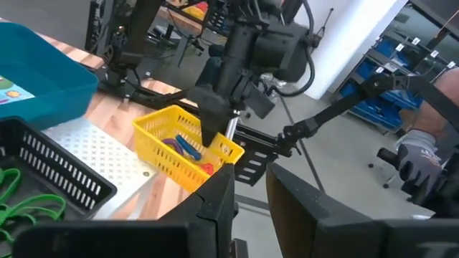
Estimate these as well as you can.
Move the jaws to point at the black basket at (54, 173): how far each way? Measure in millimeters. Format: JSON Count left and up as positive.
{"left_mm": 219, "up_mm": -84}

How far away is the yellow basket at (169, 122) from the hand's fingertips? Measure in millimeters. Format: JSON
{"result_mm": 329}

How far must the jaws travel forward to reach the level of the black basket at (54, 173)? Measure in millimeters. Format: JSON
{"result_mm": 141}

